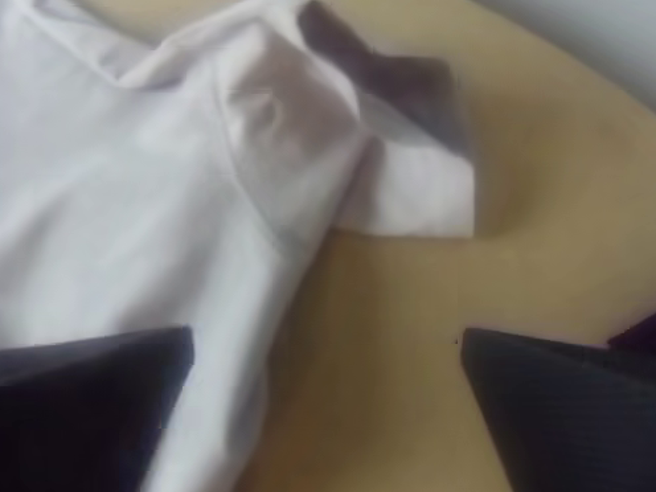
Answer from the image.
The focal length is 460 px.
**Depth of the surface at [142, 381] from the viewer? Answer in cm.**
Close to 8.4 cm.

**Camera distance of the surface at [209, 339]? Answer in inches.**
The surface at [209, 339] sits about 7.5 in away.

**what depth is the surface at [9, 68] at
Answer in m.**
That's 0.258 m.

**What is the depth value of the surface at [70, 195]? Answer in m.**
Roughly 0.233 m from the viewpoint.

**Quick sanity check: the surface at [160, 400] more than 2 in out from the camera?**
yep

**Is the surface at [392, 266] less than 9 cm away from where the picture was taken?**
nope

